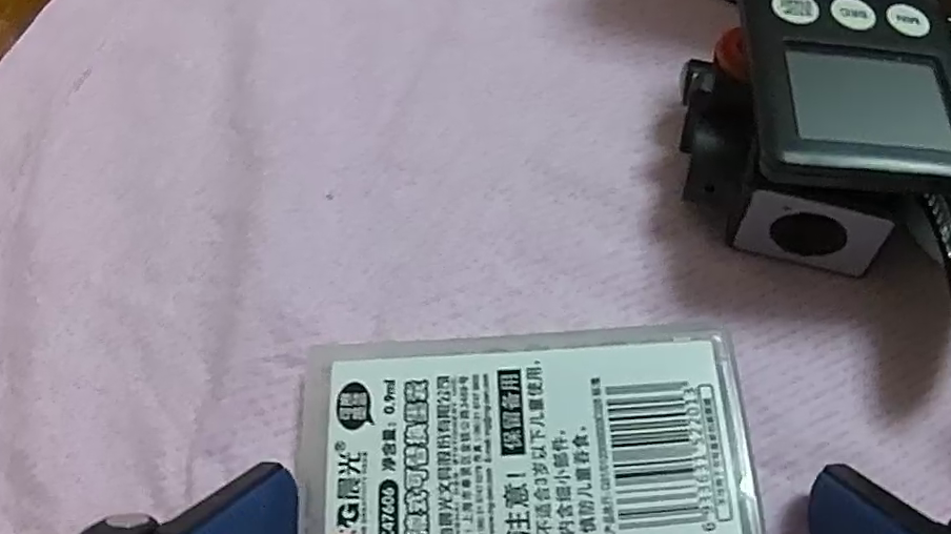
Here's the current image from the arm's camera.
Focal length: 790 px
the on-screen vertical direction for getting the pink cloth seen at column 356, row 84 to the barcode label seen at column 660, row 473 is down
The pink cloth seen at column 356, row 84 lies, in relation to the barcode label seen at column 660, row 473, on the left side of it in the image.
